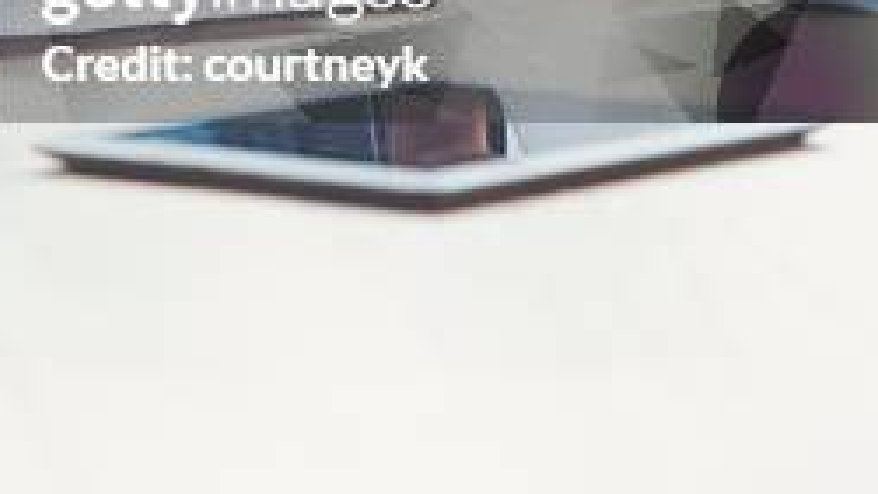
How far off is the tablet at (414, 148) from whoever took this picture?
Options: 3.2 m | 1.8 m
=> 1.8 m
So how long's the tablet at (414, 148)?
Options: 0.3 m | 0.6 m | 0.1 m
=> 0.3 m
